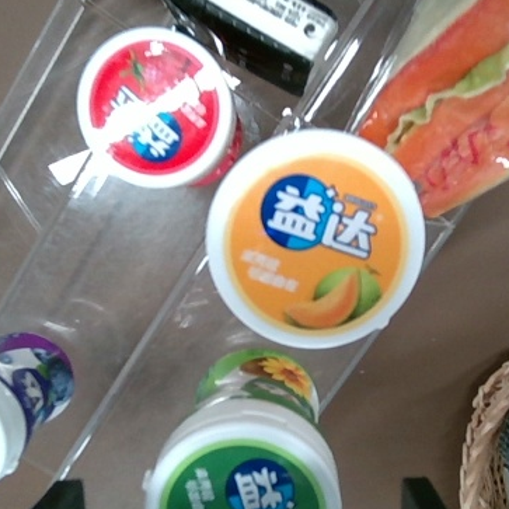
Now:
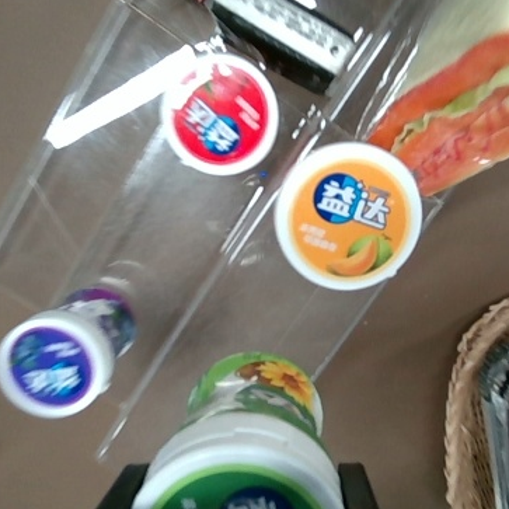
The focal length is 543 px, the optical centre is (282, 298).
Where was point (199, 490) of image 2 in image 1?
moved
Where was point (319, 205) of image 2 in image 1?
[269, 222]
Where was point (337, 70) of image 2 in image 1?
[314, 56]
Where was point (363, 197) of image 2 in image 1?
[336, 210]
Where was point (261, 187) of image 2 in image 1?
hidden
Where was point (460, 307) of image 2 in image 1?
[474, 354]
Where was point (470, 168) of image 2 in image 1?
[492, 176]
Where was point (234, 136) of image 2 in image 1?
[173, 136]
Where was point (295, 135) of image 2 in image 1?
hidden
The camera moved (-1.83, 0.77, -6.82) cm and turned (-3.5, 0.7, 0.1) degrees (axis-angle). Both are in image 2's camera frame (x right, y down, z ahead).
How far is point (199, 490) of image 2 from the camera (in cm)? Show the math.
In image 1: it moved, so can't triangulate
Depth ≈ 12.3 cm
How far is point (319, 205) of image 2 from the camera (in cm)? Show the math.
In image 1: (269, 222)
Lens distortion: small
Corrected for the turn = (269, 222) rotated by (3.5, -0.7, -0.1) degrees = (262, 188)
Disparity in x = 262 - 319 = -57 px
Pixels from centre = 262 - 282 = -20 px
Depth = (focal length · move right - pixels from centre · move ahead) / disparity = (543 · (-1.83) - (-20) · (-6.82)) / (-57) = (-993.69 - 136.4) / (-57) = -1130.09 / (-57) = 19.8 cm
